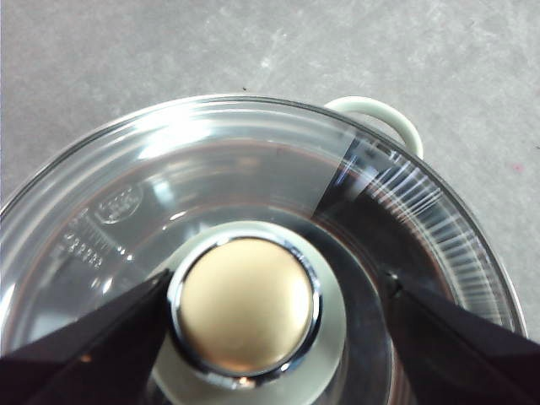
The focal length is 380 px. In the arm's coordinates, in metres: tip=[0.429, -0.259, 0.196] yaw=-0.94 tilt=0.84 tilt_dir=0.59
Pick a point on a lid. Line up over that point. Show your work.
Lid: pixel (143, 194)
Where the gripper would land: (276, 280)
Offset right in the image: about -0.070 m
Offset up in the image: about 0.066 m
Image right, in the arm's axes = (cos(yaw), sin(yaw)) = (cos(-0.94), sin(-0.94)) = (0.590, -0.808)
Image up, in the arm's axes = (-sin(yaw), cos(yaw)) = (0.808, 0.590)
Move = offset right * image right + offset up * image up = -0.070 * (0.590, -0.808) + 0.066 * (0.808, 0.590) = (0.012, 0.096) m
Target = tip + move = (0.429, -0.259) + (0.012, 0.096) = (0.441, -0.163) m
Distance to move = sqrt(0.012^2 + 0.096^2) = 0.097 m
Lined up before the move (within 0.02 m)? 0.097 >= 0.02, so no
